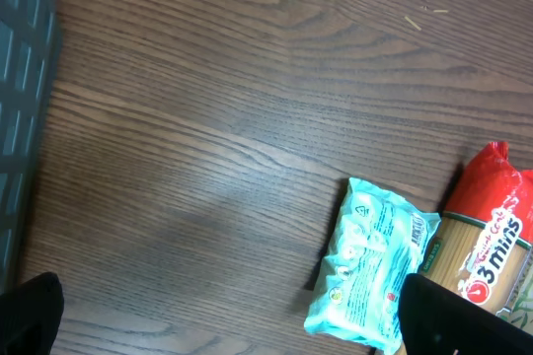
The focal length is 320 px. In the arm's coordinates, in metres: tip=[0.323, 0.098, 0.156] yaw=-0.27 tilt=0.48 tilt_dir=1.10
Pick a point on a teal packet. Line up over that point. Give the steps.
Teal packet: at (384, 231)
Going straight down, the gripper lands at: (203, 221)
Error right in the image ~ 0.139 m
Error up in the image ~ -0.004 m
Image right, in the arm's axes = (cos(yaw), sin(yaw)) = (cos(-0.27), sin(-0.27)) = (0.964, -0.267)
Image up, in the arm's axes = (-sin(yaw), cos(yaw)) = (0.267, 0.964)
Move = error right * image right + error up * image up = 0.139 * (0.964, -0.267) + (-0.004) * (0.267, 0.964) = (0.133, -0.041) m
Goal = tip + move = (0.323, 0.098) + (0.133, -0.041) = (0.456, 0.057) m
Distance to move = sqrt(0.133**2 + (-0.041)**2) = 0.139 m
Lined up before moving (within 0.02 m)? 0.139 >= 0.02, so no
